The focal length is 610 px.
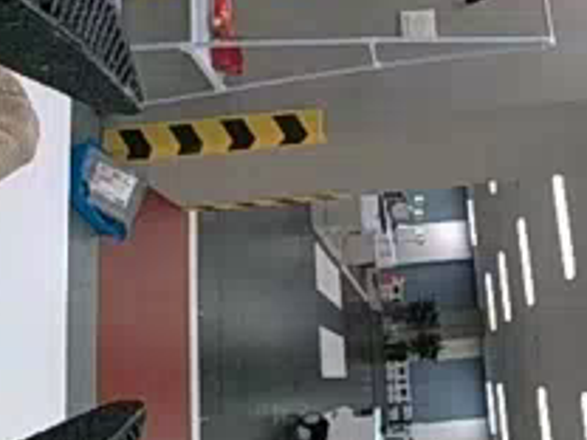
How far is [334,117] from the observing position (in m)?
2.171

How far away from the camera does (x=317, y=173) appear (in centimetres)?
258.1

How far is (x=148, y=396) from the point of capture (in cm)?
250.5

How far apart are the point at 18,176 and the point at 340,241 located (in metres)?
7.592

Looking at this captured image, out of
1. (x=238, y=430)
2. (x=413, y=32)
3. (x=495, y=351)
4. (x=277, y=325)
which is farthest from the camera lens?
(x=495, y=351)

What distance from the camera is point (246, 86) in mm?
2168

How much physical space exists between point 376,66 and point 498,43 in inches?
17.94

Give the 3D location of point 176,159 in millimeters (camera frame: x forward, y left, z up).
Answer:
(2397, 426, 223)

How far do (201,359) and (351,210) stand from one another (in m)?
4.199

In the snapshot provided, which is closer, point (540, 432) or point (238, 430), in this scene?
point (238, 430)

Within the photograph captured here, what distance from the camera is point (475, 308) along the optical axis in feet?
42.761

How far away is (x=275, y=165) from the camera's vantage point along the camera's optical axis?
8.134 ft

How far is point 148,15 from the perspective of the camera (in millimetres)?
2399

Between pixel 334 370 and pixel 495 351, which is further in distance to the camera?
pixel 495 351

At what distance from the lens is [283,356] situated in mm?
4834

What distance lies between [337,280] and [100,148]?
6.040 m

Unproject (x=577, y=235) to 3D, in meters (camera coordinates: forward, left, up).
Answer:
(5.743, -2.808, -0.149)

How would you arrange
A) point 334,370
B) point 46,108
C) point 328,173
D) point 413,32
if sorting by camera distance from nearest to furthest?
point 46,108, point 413,32, point 328,173, point 334,370

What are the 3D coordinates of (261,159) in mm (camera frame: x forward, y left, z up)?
(2413, 114, 229)

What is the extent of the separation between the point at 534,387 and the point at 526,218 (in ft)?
8.032

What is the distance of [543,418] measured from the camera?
7.664 metres

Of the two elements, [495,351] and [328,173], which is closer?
[328,173]

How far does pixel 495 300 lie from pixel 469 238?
8.023ft
